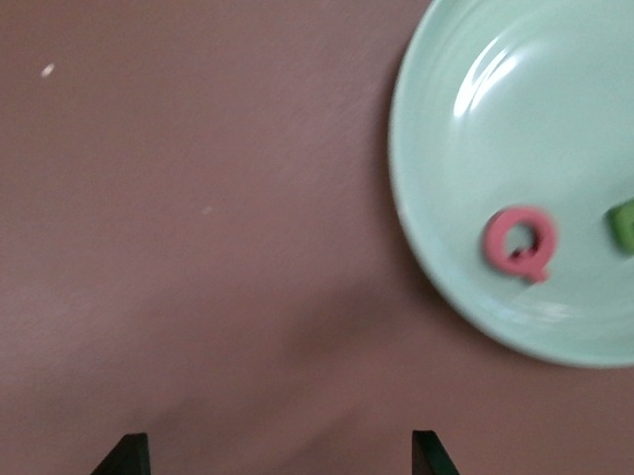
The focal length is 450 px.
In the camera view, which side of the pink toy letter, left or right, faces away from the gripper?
right

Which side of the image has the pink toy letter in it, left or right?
right

